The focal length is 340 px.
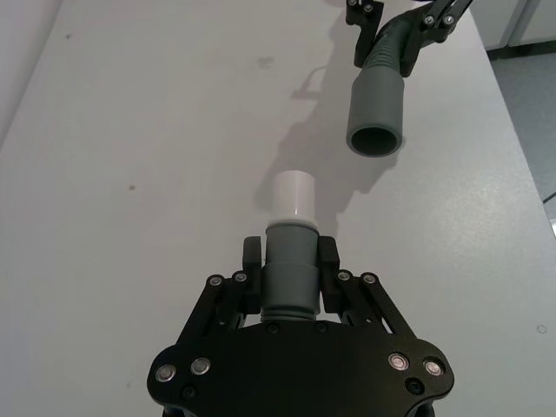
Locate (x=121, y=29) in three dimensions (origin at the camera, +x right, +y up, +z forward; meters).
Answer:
(-0.210, 0.243, 0.455)

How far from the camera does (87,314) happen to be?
24.6cm

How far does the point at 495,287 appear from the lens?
0.780ft

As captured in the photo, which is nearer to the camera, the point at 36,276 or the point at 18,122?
the point at 36,276

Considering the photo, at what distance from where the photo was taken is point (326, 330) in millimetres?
107

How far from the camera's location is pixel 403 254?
0.254 meters

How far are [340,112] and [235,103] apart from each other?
0.109m

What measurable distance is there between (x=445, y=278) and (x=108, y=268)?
0.836 ft

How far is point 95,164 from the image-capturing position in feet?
1.073

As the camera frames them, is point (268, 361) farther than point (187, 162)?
No

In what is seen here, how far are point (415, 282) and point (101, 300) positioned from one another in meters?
0.231

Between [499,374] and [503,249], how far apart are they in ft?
0.290

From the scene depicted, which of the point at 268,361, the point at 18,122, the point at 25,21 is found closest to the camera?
the point at 268,361

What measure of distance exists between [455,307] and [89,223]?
0.296m

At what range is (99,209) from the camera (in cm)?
29.9

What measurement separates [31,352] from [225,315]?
0.192 m

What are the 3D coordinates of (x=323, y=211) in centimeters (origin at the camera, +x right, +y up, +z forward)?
(3.7, -0.1, 27.6)

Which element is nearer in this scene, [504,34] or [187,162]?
[187,162]

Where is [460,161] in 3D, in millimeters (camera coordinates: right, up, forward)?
(156, 41, 288)

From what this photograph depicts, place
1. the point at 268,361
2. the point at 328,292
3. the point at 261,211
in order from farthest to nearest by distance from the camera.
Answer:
the point at 261,211
the point at 328,292
the point at 268,361

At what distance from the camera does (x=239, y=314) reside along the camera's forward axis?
0.135 m

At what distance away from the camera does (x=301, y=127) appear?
0.329 meters

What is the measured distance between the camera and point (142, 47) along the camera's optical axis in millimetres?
428
